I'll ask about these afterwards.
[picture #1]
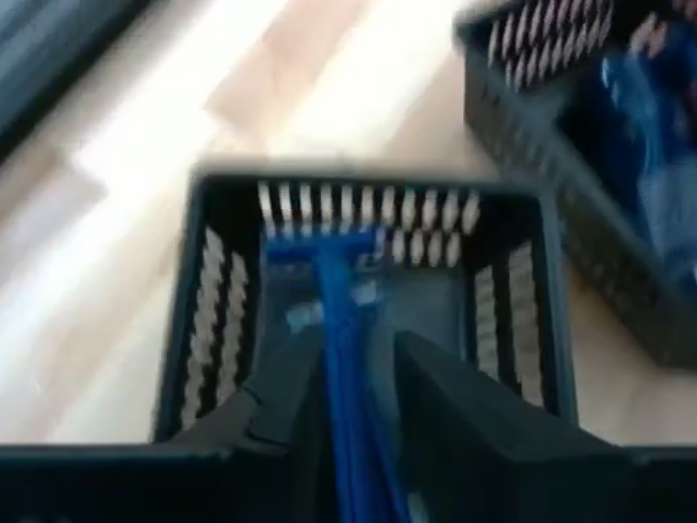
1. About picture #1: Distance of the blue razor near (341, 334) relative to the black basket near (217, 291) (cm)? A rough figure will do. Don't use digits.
four centimetres
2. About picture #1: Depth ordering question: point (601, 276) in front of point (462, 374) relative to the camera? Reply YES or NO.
NO
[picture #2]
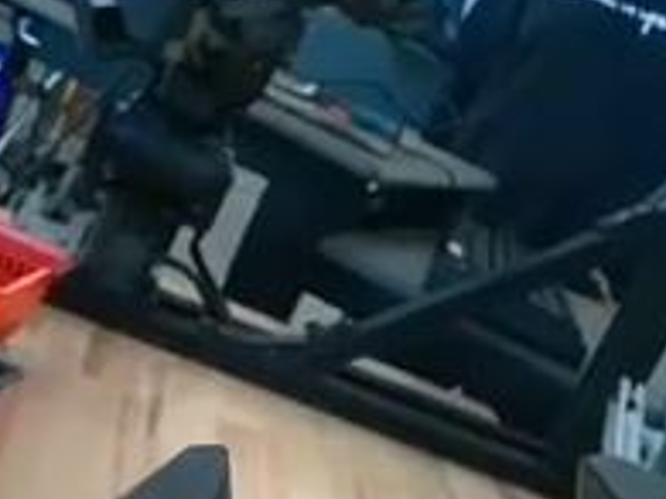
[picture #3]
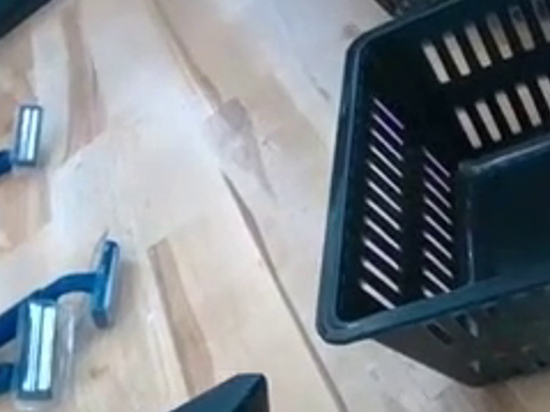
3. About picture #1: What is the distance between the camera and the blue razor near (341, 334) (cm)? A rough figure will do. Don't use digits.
sixteen centimetres
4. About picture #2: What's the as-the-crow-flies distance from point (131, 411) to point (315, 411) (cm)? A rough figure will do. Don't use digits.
eighteen centimetres
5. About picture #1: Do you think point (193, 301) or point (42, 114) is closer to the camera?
point (193, 301)
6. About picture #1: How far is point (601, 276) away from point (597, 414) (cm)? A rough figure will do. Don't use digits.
five centimetres
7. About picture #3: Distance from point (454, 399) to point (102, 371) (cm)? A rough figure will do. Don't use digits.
fifteen centimetres
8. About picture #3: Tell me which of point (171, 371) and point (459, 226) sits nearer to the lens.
point (459, 226)
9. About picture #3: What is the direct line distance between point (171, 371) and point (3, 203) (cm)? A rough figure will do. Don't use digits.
twenty-two centimetres
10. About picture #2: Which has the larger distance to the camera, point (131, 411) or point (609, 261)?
point (609, 261)
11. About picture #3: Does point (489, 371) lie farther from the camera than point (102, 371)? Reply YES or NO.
NO
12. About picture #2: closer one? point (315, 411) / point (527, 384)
point (315, 411)
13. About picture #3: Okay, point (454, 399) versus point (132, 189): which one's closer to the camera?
point (454, 399)
